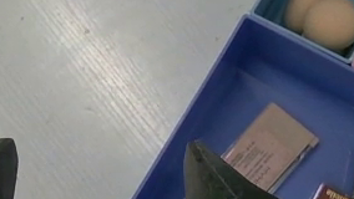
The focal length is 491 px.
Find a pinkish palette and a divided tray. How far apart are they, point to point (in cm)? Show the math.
Pinkish palette: at (271, 146), depth ≈ 37.0 cm
Divided tray: at (212, 83), depth ≈ 35.4 cm
Difference across the image ≈ 6.7 cm
Depth difference = 37.0 - 35.4 = 1.6 cm
Straight-line distance = √(difference across the image² + depth difference²) = √(6.7² + 1.6²) = 6.9 cm
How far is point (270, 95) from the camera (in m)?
0.389
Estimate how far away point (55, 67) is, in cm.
43.3
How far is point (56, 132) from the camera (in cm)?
42.0
